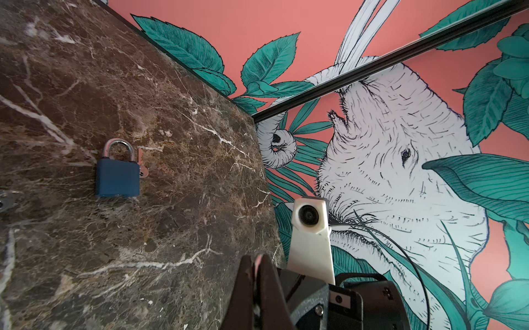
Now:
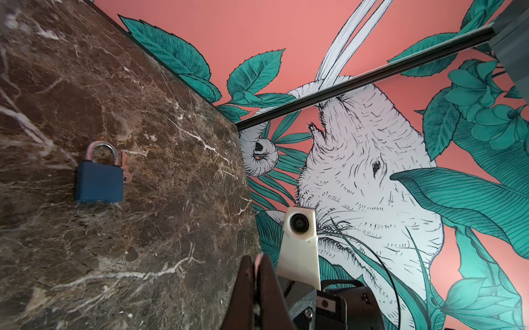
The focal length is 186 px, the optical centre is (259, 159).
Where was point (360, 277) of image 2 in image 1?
[387, 273]
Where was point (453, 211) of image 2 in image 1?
[502, 204]
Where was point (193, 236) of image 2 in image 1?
[210, 228]
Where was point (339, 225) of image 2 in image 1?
[363, 218]
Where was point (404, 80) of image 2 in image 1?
[440, 55]
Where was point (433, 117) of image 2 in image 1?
[477, 96]
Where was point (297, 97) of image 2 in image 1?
[315, 84]
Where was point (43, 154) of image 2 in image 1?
[65, 152]
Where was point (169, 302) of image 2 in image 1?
[188, 290]
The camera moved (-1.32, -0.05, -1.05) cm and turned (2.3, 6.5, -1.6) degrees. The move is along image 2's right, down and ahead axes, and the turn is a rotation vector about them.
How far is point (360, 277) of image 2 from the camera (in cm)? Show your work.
In image 1: (387, 273)
Lens distortion: small, but non-square pixels can throw off triangulation
Estimated depth: about 64.8 cm
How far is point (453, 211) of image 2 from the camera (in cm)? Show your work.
In image 1: (502, 204)
Lens distortion: small
Corrected for the turn = (502, 204) rotated by (-2.3, -6.5, 1.6) degrees = (453, 212)
Parallax in y = 212 - 211 = 1 px, too small to triangulate
Estimated depth: about 59.8 cm
